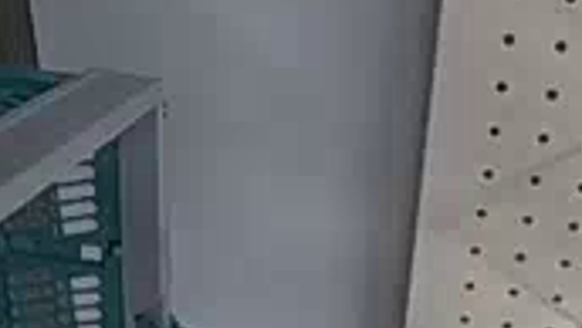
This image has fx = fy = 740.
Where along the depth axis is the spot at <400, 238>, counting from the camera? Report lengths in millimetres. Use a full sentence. Seen from the camera, the spot at <400, 238> lies at a depth of 511 millimetres.
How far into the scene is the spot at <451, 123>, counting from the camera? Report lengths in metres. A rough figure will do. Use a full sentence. The camera sees the spot at <451, 123> at a depth of 0.42 metres.
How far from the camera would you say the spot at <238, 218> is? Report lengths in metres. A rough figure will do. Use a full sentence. Relative to the camera, the spot at <238, 218> sits at a depth of 0.54 metres.
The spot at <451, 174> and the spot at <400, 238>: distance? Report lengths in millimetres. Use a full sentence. The spot at <400, 238> lies at a distance from the spot at <451, 174> of about 87 millimetres.
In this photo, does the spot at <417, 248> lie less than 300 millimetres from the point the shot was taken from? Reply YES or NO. NO
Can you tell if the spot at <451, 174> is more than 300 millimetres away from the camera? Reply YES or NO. YES
